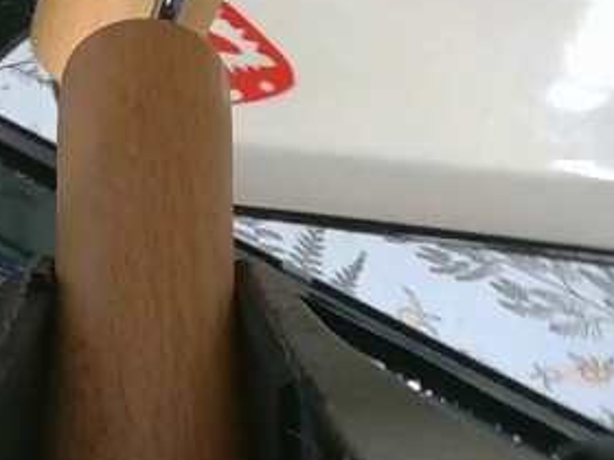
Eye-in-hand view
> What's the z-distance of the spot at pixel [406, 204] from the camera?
It's 33.8 cm away.
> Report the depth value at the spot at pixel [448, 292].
Looks like 35.5 cm.
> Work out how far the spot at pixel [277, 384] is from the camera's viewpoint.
Roughly 9.3 cm from the viewpoint.
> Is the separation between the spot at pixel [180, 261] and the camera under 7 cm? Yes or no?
No
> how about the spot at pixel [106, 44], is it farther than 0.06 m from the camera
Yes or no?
Yes
